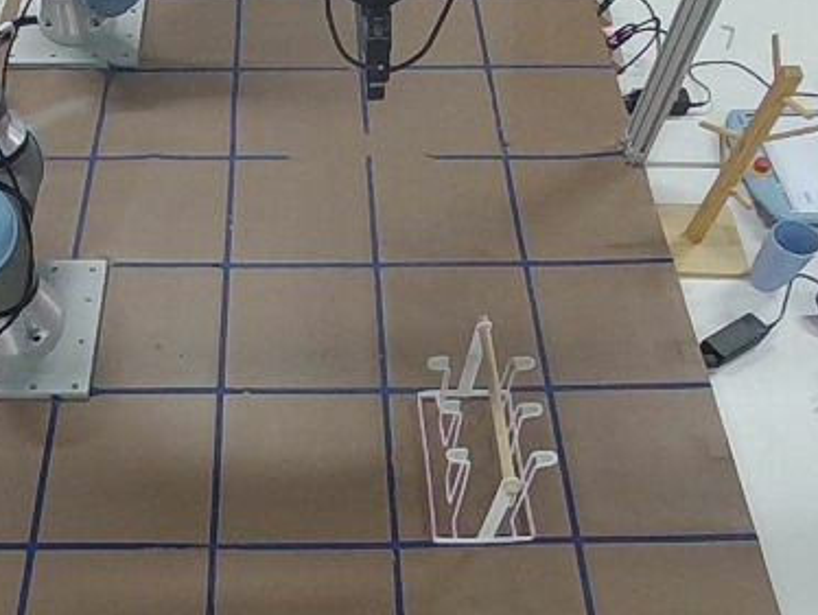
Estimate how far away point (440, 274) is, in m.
1.292
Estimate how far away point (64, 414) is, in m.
1.164
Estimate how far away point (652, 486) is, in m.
1.096
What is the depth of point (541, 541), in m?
1.060
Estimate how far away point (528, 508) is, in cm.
108.0
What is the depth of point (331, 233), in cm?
133.1
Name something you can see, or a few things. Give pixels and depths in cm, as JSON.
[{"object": "black power adapter", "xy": [731, 340], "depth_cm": 128.4}, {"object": "blue cup on desk", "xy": [788, 246], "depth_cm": 130.4}, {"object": "aluminium frame post", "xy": [700, 7], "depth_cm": 115.3}, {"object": "wooden mug tree stand", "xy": [714, 235], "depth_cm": 140.3}, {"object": "white wire cup rack", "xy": [480, 471], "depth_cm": 111.0}]
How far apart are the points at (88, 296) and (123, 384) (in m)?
0.170
